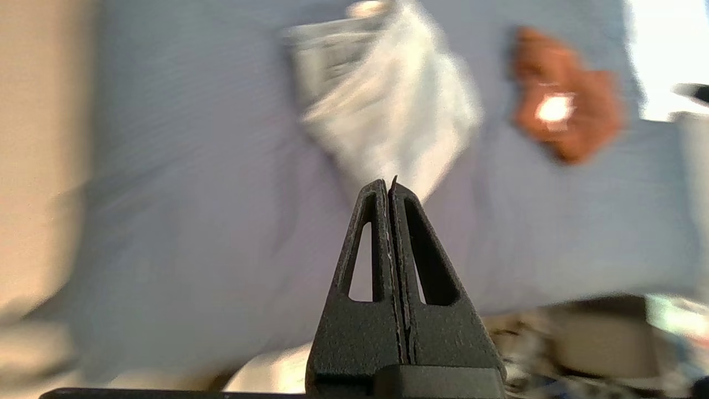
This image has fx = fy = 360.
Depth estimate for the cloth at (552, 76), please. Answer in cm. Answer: The cloth at (552, 76) lies at roughly 67.5cm from the camera.
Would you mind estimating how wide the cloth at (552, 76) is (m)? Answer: The real width of the cloth at (552, 76) is roughly 0.229m.
